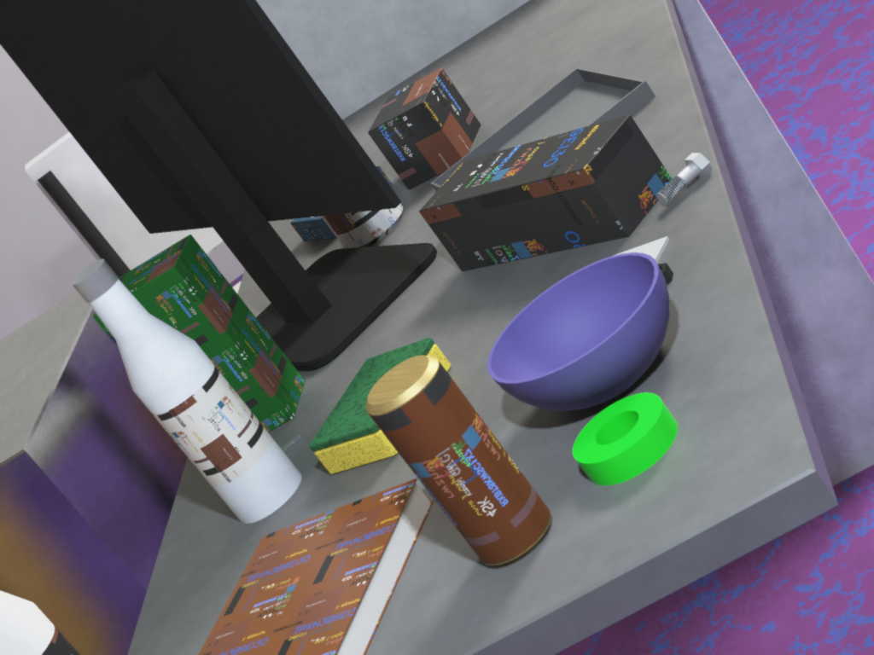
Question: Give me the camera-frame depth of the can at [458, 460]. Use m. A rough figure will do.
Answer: 1.1

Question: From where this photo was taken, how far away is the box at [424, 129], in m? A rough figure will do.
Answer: 1.8

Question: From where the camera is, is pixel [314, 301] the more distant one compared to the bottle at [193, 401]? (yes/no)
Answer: yes

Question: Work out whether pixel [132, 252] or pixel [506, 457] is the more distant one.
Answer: pixel [132, 252]

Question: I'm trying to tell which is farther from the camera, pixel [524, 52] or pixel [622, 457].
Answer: pixel [524, 52]

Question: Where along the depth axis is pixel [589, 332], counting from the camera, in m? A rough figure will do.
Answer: 1.3

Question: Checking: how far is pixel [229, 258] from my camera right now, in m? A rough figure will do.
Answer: 5.0

